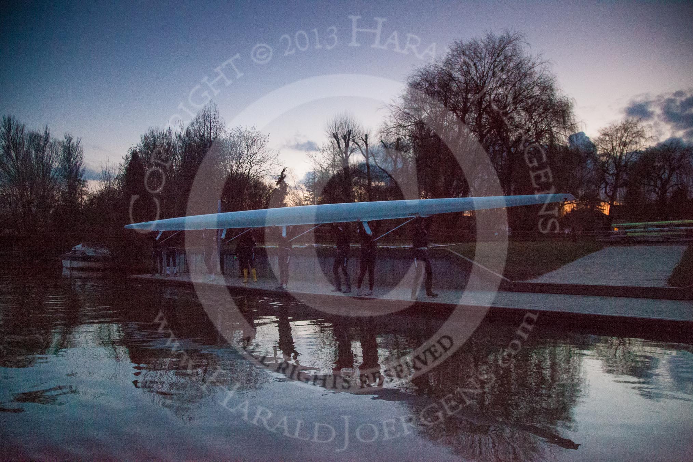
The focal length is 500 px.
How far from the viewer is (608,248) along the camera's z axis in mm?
25141

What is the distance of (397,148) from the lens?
27.9m

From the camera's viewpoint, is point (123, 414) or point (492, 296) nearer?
point (123, 414)

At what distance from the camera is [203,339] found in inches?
348

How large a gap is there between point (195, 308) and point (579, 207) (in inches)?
1389

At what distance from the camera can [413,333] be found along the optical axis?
9.09m

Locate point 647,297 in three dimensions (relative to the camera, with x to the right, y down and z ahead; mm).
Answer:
(7045, 1562, 11742)

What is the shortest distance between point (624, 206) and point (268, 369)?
50358 mm

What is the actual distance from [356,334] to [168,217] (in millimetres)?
25842

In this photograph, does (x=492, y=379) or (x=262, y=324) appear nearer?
(x=492, y=379)

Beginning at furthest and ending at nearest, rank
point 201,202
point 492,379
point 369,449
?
point 201,202, point 492,379, point 369,449

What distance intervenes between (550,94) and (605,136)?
27.8 metres

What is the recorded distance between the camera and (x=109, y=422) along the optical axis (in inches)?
192

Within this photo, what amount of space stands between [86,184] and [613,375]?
180 feet

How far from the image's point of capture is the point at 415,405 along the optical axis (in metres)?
5.23

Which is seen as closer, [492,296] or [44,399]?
[44,399]

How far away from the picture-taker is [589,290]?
1254cm

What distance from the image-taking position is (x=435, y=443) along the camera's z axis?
4.34 metres

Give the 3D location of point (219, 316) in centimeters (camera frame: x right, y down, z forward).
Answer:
(-290, 196, 1146)

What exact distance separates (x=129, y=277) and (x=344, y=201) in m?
19.2

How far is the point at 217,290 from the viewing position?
16.9 meters

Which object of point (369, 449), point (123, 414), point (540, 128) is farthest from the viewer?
point (540, 128)

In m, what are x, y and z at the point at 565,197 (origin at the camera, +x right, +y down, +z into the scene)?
(5.16, -0.79, 11.84)
